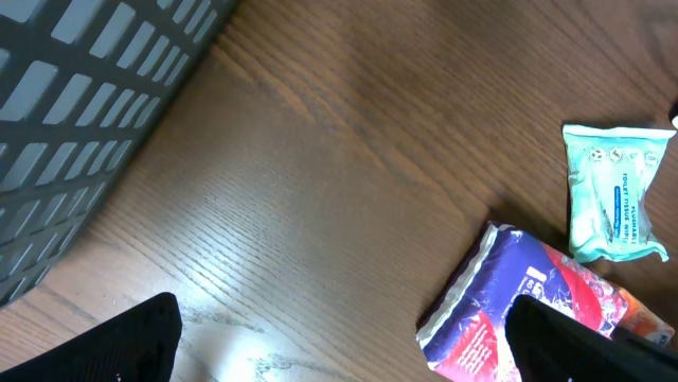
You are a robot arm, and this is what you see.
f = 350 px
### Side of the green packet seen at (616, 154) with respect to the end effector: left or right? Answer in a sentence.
For alignment with the green packet, the direction of travel is right.

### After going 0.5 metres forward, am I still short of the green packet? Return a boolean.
false

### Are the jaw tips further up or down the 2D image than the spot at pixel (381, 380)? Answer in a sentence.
The jaw tips are further up in the 2D image.

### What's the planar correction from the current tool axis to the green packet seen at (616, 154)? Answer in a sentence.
It's 0.245 metres right and 0.031 metres down in the gripper's frame.

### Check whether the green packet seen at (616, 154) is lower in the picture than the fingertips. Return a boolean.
False.

